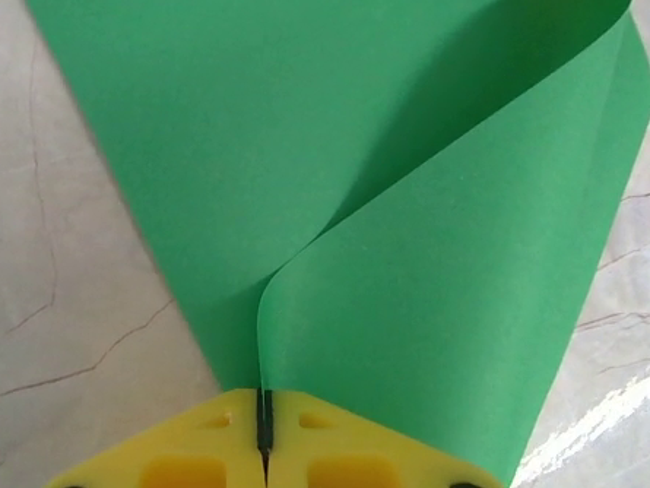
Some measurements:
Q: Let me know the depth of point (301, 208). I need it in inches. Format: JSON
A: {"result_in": 3.6}
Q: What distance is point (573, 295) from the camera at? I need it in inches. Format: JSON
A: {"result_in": 4.6}
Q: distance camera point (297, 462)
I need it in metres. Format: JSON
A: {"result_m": 0.069}
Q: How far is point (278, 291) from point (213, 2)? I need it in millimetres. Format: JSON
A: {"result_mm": 46}
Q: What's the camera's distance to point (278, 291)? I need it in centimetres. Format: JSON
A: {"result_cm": 9.3}
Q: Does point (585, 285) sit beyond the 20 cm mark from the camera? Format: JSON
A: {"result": false}
